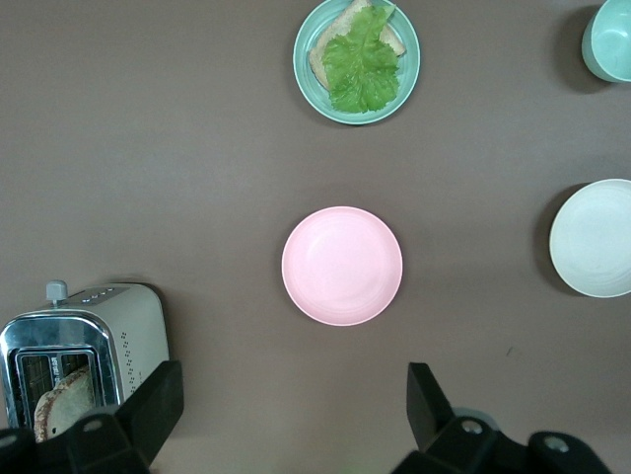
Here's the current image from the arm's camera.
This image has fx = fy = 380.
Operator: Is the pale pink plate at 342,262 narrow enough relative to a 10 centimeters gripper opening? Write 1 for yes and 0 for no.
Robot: 0
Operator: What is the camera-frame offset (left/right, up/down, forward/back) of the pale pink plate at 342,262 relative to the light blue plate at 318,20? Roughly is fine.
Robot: Right by 4 centimeters, down by 38 centimeters and forward by 5 centimeters.
